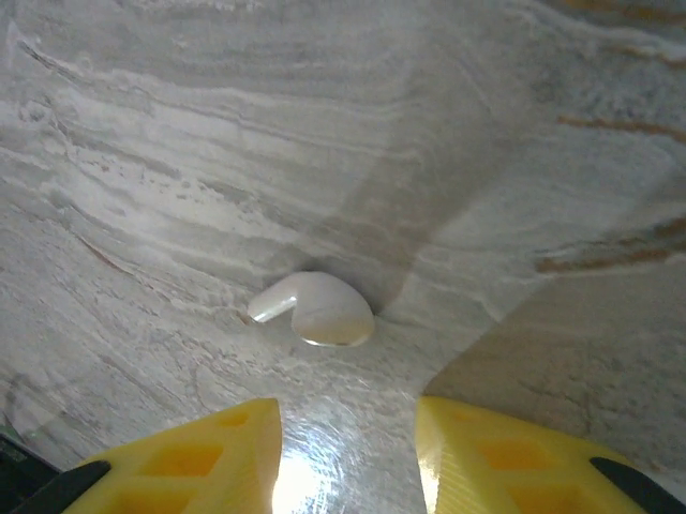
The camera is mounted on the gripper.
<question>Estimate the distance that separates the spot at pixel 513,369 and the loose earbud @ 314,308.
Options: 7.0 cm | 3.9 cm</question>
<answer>3.9 cm</answer>
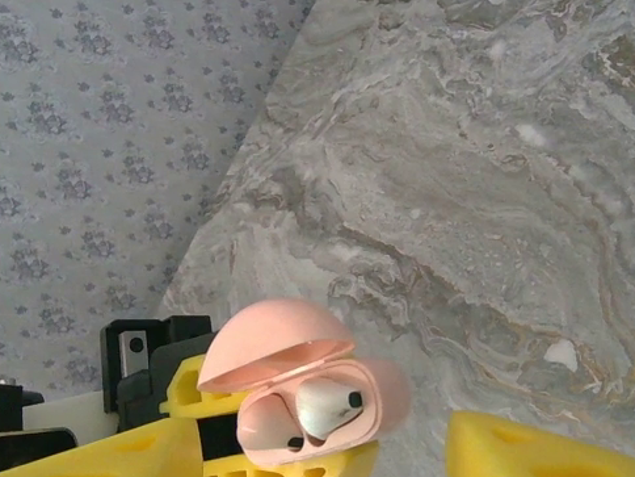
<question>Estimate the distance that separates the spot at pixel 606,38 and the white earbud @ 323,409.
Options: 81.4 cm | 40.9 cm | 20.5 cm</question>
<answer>40.9 cm</answer>
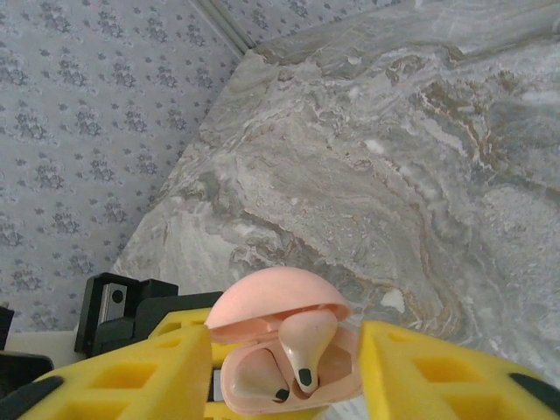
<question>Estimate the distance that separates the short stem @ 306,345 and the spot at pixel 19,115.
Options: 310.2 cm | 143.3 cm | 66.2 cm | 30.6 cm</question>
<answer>66.2 cm</answer>
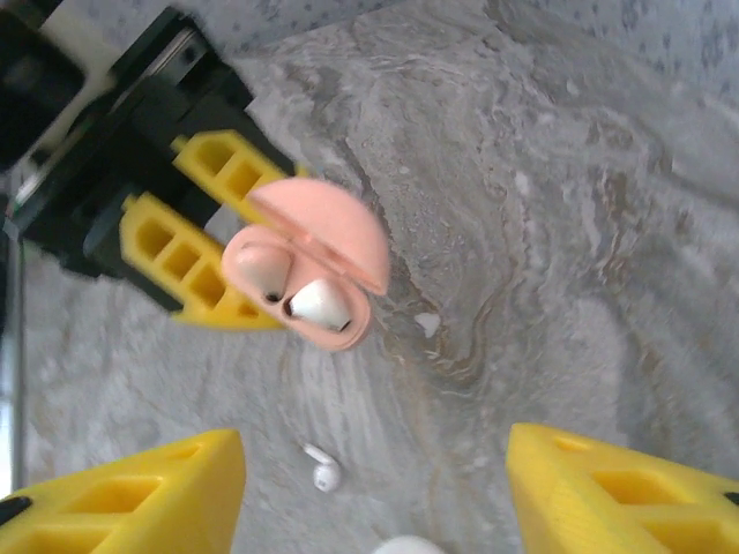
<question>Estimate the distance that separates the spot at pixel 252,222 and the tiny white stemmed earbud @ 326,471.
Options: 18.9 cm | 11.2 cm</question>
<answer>18.9 cm</answer>
